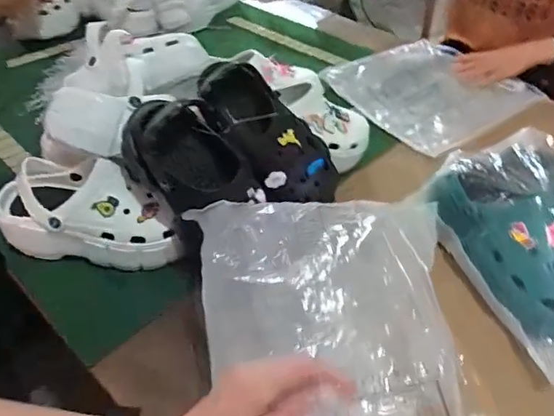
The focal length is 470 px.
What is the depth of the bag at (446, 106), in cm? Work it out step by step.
Edges: (320, 72), (546, 98)
True span ≈ 45.9 cm
Apparent span = √((546 − 320)² + (98 − 72)²) = 227 px
Distance = focal length × true span ÷ apparent span = 470 × 45.9 ÷ 227 = 95.0 cm
